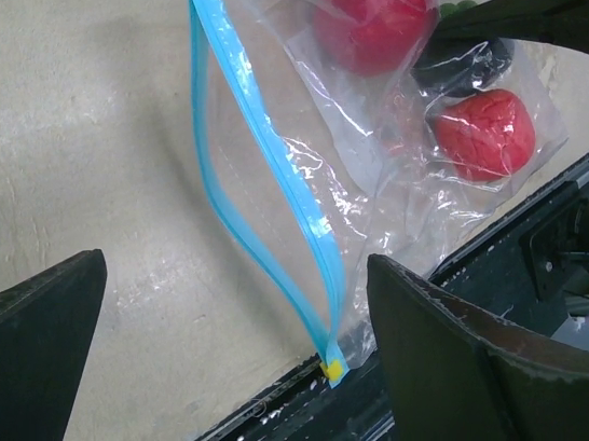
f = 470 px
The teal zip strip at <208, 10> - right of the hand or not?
nope
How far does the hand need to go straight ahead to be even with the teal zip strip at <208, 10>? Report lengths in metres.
0.101 m
